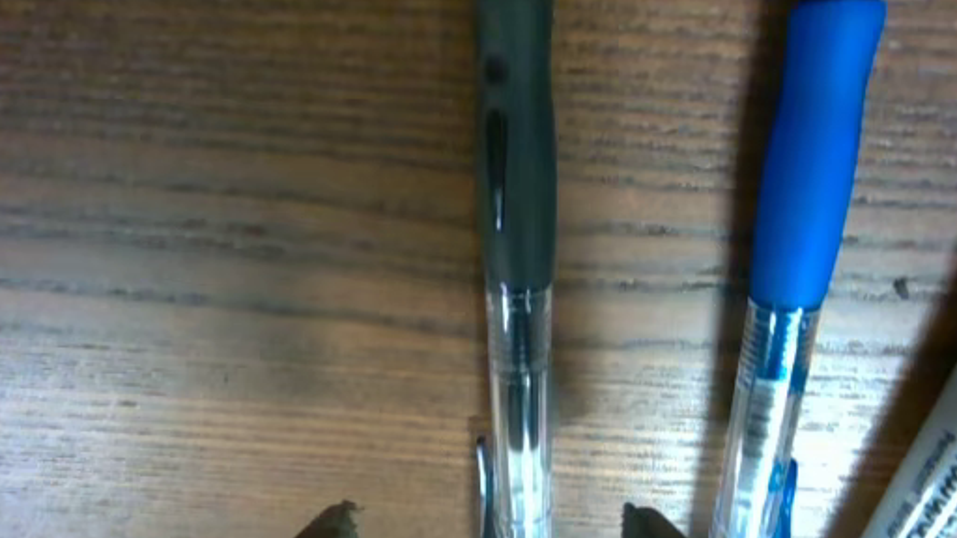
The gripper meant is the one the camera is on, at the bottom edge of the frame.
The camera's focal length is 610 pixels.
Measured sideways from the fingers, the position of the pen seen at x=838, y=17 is 4.3 centimetres right.
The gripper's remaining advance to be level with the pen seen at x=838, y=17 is 1.2 centimetres.
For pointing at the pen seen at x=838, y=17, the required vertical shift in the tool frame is up.
